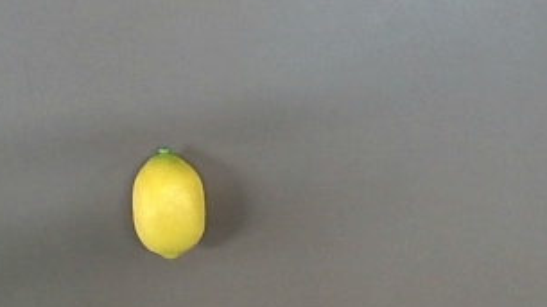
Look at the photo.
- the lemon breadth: 5.9 centimetres.
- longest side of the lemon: 9.0 centimetres.
